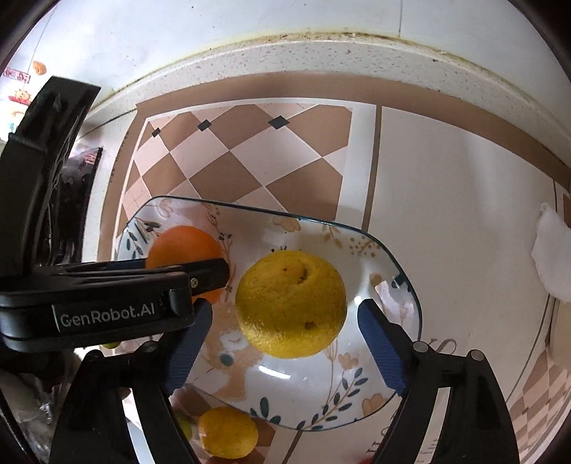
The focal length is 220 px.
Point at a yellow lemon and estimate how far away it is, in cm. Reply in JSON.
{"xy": [290, 303], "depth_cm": 9.4}
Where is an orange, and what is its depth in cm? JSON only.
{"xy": [181, 246], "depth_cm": 13.0}
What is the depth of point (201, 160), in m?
0.191
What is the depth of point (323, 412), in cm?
12.9
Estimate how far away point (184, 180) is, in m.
0.195
